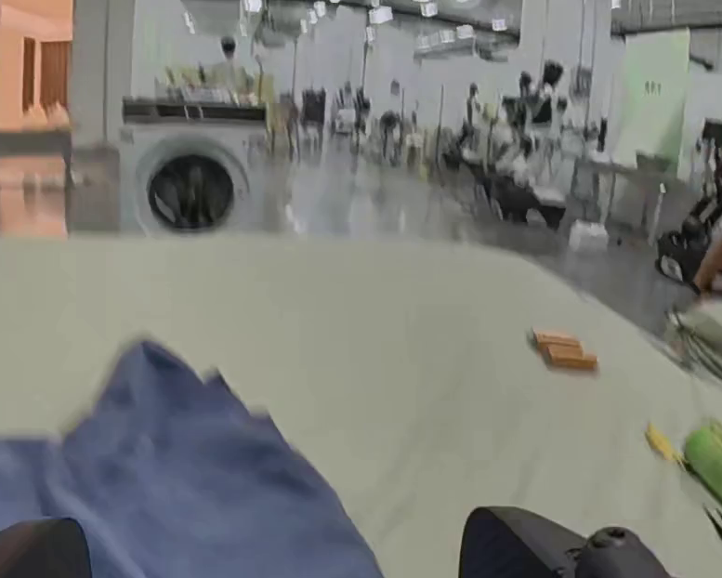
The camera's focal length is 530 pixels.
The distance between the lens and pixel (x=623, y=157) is 502.7 cm.
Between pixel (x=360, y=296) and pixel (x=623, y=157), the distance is 524.0 cm.
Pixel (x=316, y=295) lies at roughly 77.5 cm from the camera.
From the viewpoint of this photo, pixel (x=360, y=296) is 79.0 cm away.
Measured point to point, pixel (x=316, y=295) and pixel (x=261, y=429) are 36.9 cm apart.
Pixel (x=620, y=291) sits 314.1 cm from the camera.
